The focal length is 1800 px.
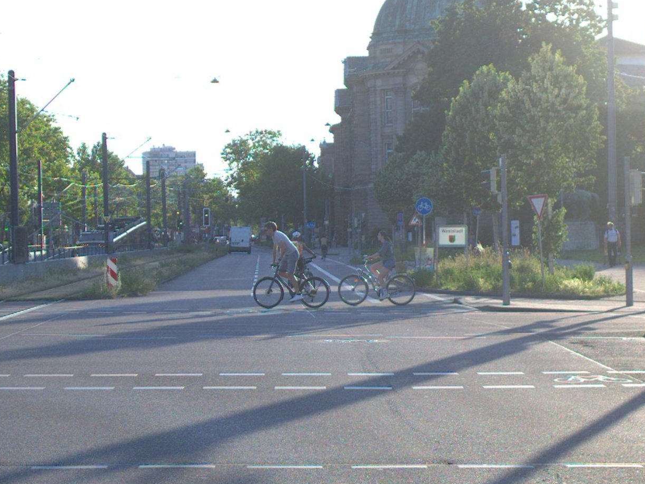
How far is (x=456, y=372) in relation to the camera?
66.2 feet

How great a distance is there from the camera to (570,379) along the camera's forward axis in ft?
62.5

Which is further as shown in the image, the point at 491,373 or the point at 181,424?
the point at 491,373

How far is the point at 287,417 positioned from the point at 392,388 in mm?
3221

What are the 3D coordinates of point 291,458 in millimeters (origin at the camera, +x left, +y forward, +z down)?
(212, 12525, 1494)

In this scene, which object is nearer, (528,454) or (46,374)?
(528,454)

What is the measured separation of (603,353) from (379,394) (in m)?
6.50

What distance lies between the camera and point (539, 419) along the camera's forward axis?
15139 mm

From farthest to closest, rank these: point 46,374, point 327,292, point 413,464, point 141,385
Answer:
point 327,292
point 46,374
point 141,385
point 413,464

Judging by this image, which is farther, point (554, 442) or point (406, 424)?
point (406, 424)

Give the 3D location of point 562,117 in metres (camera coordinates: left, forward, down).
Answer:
(-7.61, 57.45, -3.92)

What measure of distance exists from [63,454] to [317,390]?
5754 millimetres

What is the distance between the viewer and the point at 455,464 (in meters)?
12.4

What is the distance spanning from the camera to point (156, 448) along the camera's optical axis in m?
13.0

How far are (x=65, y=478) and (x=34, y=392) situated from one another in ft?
21.3

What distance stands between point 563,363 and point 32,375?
628 cm

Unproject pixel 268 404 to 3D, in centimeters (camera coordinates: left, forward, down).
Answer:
(50, 1659, 148)

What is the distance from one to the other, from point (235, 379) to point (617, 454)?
7.32m

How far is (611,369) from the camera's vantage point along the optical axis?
20.7 metres

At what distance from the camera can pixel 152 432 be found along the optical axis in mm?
14242

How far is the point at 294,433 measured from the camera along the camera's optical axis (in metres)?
14.1

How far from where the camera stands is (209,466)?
1208 cm

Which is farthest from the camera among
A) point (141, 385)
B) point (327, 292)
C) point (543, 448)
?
point (327, 292)
